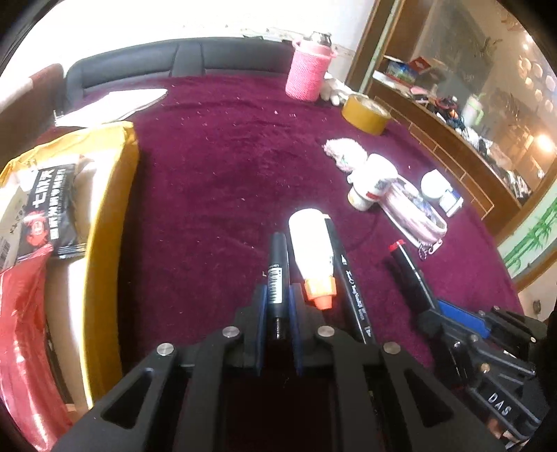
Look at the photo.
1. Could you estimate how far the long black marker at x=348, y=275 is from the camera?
~14.2 centimetres
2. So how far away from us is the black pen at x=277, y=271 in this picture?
~12.8 centimetres
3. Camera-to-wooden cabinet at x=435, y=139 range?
~78.0 centimetres
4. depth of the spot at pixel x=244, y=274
~14.6 centimetres
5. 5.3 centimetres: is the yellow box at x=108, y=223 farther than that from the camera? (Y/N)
Y
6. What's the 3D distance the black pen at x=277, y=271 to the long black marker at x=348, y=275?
~5.1 centimetres
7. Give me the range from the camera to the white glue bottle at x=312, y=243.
~14.3 centimetres
